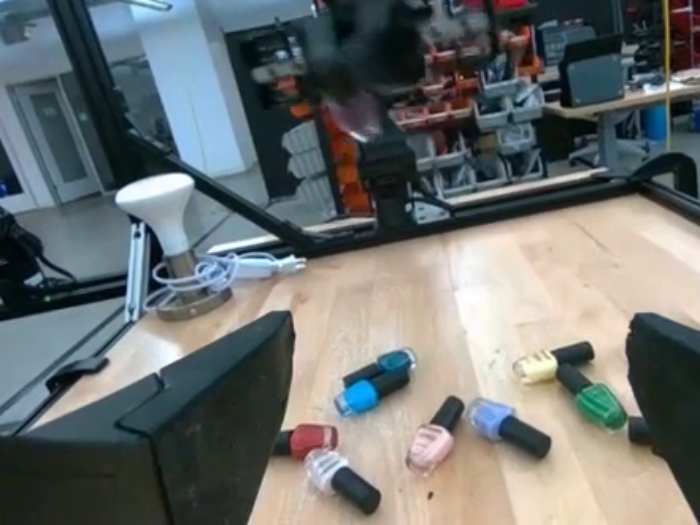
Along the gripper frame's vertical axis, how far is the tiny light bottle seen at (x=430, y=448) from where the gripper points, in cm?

In the gripper's frame, the vertical correction needed to align with the tiny light bottle seen at (x=430, y=448) is 18.4 centimeters down.

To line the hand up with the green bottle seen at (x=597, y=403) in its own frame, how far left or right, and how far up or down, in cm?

To line the gripper up with the green bottle seen at (x=597, y=403) in its own frame, it should move 11.4 centimeters right and 16.1 centimeters down.

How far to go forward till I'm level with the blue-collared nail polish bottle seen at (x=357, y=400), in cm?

Something like 22.9 centimeters.

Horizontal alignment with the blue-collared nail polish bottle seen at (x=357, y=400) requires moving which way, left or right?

Left, that's it.

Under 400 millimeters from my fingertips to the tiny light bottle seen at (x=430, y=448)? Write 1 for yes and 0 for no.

1

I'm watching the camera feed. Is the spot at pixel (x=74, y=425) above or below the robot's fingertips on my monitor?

The spot at pixel (x=74, y=425) appears below the robot's fingertips in the image.

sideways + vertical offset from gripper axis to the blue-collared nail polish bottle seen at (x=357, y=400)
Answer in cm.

The gripper should go 4.9 centimeters left and 19.7 centimeters down.

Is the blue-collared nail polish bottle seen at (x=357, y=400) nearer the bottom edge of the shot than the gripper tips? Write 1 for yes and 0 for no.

1.

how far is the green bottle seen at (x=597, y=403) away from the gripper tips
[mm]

268 millimeters, roughly.

